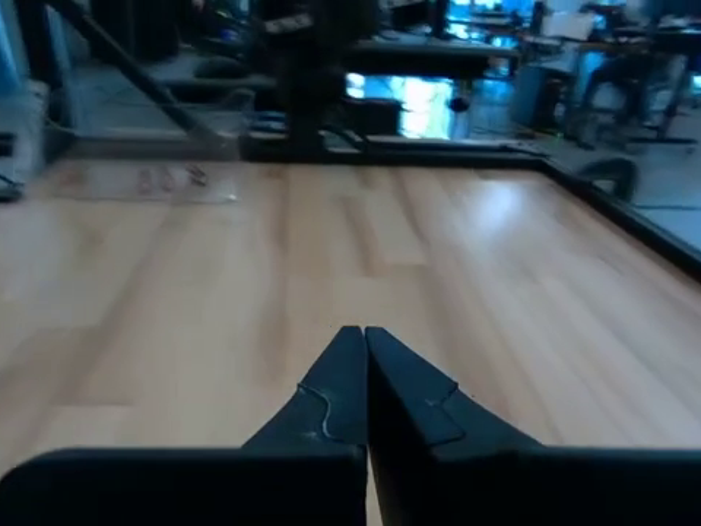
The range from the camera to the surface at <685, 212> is 304.8 centimeters.
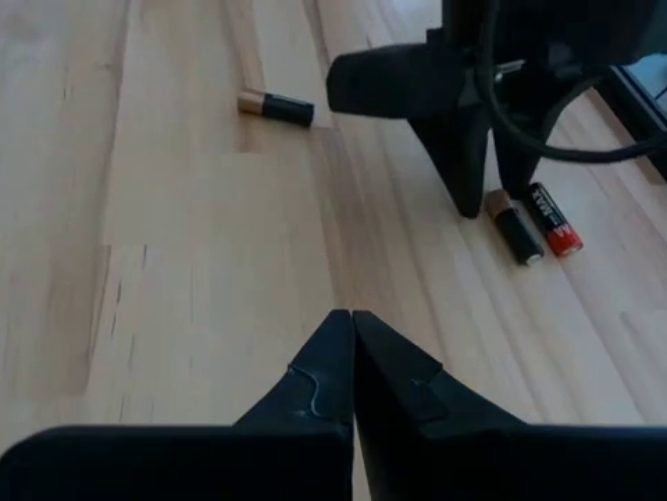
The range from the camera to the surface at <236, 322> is 20.5 centimeters.
